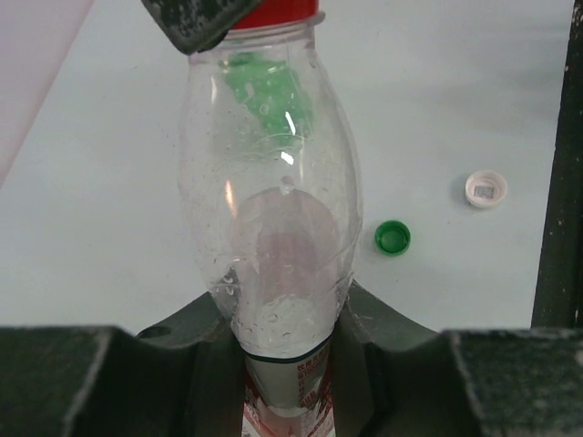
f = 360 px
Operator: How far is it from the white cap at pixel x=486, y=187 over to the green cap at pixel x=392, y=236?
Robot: 8.9 cm
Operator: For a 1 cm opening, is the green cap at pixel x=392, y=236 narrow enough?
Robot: No
